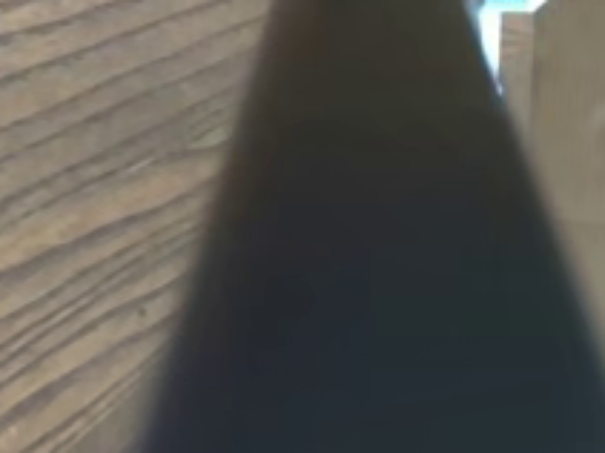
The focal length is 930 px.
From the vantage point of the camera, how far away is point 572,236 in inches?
36.81

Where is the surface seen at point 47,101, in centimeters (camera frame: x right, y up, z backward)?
(-5.3, 2.6, -20.4)

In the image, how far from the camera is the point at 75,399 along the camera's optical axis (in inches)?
8.76

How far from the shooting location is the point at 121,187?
0.770ft

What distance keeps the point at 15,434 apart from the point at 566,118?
793mm

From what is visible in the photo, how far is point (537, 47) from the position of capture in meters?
0.906

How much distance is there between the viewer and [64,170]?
0.211 metres

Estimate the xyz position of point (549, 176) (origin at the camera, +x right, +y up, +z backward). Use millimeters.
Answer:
(249, 50, -930)

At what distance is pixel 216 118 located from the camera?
280 millimetres

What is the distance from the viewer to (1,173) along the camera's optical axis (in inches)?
7.56

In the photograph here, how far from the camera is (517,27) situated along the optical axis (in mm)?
822

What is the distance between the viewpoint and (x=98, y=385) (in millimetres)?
231

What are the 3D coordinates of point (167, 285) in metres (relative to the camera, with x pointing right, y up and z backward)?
(-0.036, -0.017, -0.259)
